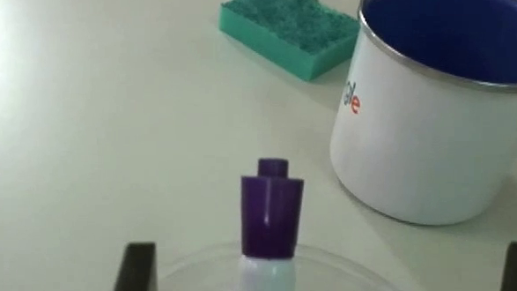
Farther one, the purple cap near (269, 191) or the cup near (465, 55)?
cup
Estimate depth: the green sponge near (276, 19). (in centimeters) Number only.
43.9
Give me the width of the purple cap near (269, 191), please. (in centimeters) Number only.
1.7
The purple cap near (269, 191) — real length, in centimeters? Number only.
2.9
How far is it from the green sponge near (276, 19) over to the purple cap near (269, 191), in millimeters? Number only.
286
